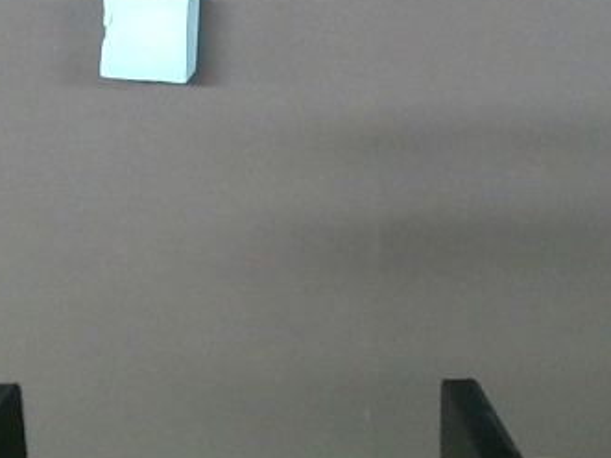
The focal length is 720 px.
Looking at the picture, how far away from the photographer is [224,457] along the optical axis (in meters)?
0.66

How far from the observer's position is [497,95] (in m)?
0.55

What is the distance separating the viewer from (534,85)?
0.55 m

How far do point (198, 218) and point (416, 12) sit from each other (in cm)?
23.5

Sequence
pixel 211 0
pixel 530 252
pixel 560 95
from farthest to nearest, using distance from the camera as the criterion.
pixel 530 252, pixel 560 95, pixel 211 0

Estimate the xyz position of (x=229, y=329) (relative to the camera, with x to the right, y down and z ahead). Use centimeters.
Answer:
(-6.5, 8.4, 61.7)

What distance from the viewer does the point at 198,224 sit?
1.908 feet

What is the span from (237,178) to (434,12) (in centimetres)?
19.9

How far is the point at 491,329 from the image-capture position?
0.62 meters

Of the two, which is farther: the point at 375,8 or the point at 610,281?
the point at 610,281

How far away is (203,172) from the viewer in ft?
1.86

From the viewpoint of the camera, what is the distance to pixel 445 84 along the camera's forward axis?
1.789 feet

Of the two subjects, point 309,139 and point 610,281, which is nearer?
point 309,139

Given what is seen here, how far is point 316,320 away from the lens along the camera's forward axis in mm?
616

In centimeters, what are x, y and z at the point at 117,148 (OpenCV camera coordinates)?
(-14.8, -6.3, 55.6)

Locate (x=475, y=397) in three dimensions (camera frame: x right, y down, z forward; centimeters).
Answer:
(3.3, 3.2, 14.3)

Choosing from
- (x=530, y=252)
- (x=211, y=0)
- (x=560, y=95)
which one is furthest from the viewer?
(x=530, y=252)

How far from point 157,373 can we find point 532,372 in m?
0.33

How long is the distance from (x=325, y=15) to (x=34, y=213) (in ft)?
0.92

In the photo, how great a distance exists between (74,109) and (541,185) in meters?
0.37

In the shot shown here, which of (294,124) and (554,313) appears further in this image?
(554,313)

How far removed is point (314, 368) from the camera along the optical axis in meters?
0.63

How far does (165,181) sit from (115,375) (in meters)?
0.18
